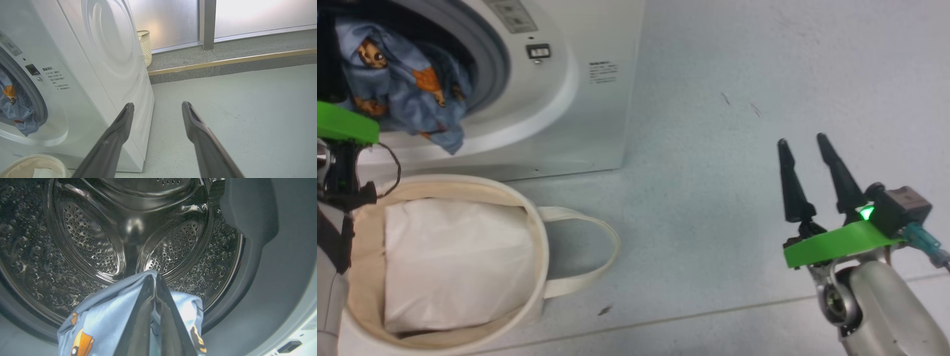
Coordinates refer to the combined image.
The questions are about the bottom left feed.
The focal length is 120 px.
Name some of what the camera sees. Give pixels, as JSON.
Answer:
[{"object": "clothes", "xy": [104, 319]}]

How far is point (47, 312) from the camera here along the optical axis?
0.727ft

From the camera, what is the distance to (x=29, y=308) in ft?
0.63
